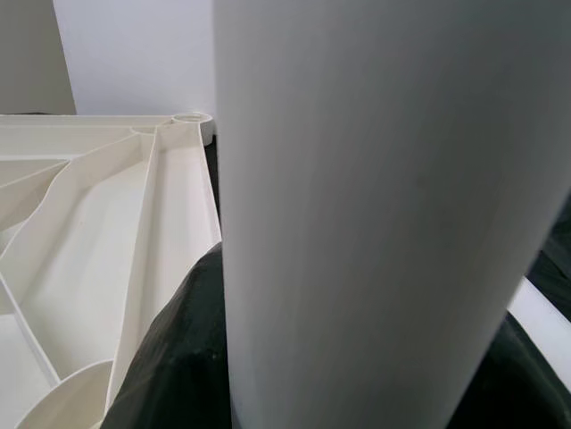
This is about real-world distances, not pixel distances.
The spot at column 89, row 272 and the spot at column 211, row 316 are 7.9 in apart.
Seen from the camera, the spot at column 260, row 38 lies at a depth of 2.0 in.
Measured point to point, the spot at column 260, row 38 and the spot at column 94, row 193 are 12.9 in apart.
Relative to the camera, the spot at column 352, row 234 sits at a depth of 2.0 in.
